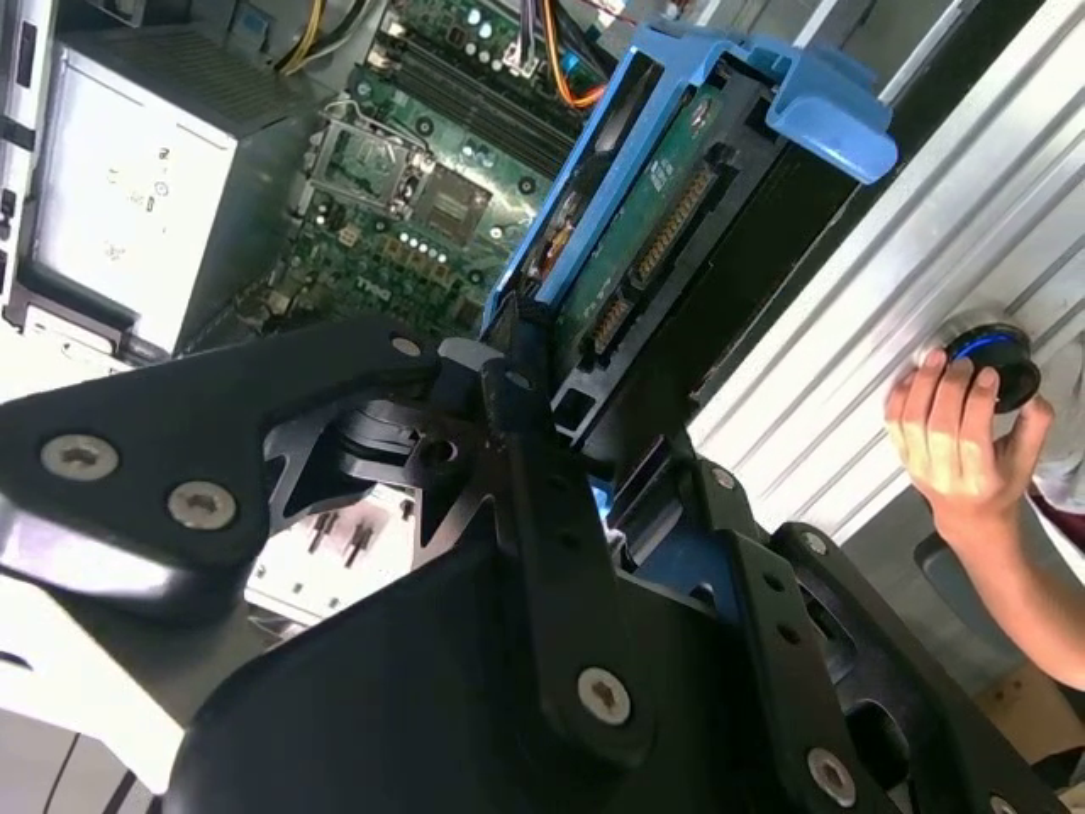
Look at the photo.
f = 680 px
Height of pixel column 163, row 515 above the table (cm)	42.6
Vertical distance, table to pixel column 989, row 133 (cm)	0.0
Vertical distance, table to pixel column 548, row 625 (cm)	42.7
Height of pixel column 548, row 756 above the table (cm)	43.8
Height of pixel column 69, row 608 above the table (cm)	43.3
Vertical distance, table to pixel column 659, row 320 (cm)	35.4
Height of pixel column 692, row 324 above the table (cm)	35.4
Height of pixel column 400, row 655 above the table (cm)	43.0
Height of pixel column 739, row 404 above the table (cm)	0.0
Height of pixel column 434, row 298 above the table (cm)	2.0
